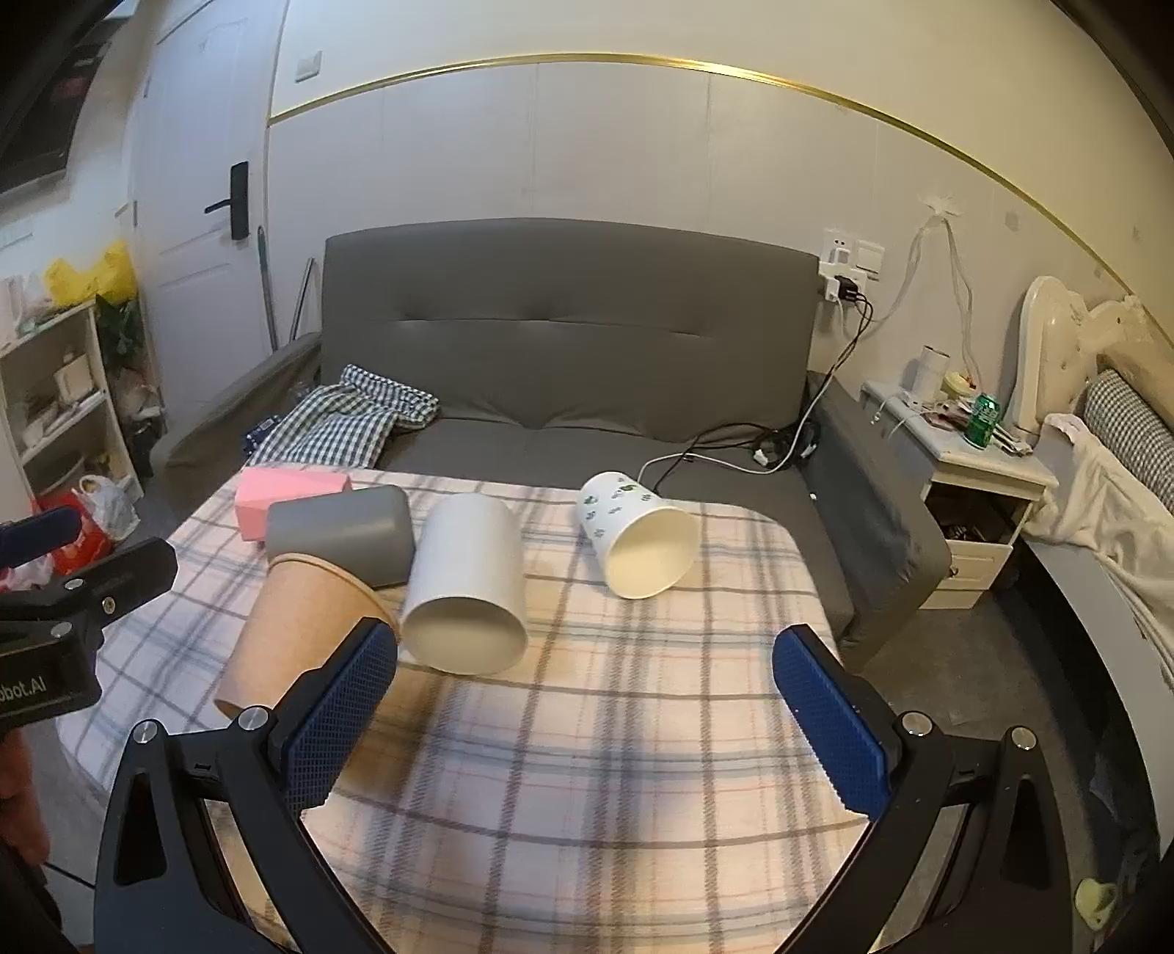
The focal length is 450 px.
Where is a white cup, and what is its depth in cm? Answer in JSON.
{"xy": [646, 541], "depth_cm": 31.4}
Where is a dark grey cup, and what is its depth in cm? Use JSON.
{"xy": [360, 531], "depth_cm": 26.4}
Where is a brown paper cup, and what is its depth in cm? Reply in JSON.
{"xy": [307, 607], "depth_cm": 17.8}
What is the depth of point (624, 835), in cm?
17.2
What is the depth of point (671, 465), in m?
0.859
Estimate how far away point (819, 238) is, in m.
0.814
